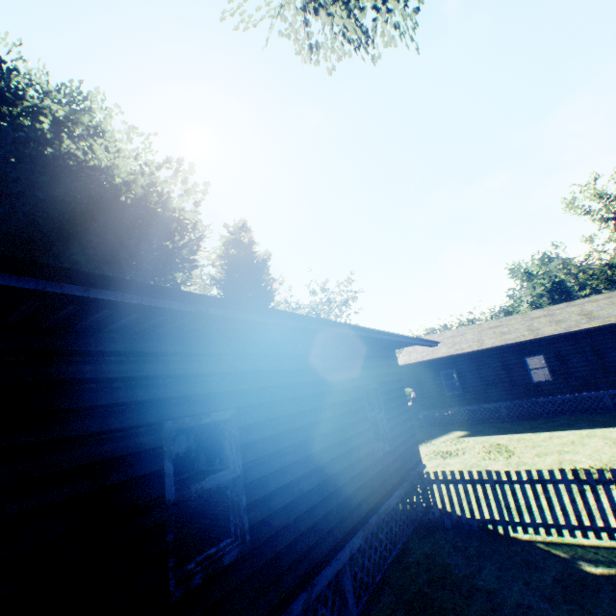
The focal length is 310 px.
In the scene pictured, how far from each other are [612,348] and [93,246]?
27.9 metres

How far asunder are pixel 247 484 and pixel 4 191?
14119mm

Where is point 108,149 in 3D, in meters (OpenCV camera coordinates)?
(-16.47, -13.06, 25.41)

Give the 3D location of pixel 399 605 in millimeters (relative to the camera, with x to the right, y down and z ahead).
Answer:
(1520, 4927, 5094)

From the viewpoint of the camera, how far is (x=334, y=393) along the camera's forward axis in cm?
624

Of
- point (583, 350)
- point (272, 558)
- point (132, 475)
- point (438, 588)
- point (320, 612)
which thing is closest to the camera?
point (132, 475)

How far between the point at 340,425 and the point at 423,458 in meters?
9.93

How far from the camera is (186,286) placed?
22578mm

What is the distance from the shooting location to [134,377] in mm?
3145

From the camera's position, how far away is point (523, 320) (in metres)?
21.5

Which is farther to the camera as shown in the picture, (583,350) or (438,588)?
(583,350)

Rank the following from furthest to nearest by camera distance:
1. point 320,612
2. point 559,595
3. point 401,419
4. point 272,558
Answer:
point 401,419, point 559,595, point 320,612, point 272,558

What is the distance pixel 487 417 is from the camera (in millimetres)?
19672

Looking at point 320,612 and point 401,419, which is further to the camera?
point 401,419

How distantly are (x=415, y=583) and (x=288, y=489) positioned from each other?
3.44 m

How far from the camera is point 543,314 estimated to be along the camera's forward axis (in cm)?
2138

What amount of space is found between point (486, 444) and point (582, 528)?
9143 millimetres

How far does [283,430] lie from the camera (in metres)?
4.71

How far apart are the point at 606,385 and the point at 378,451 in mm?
17460

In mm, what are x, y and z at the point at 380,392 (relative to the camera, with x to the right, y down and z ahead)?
(1926, 2232, 8164)

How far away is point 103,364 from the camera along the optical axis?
9.67 ft

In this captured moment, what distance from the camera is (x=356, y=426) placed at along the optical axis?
6.59m

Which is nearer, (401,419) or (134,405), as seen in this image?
(134,405)
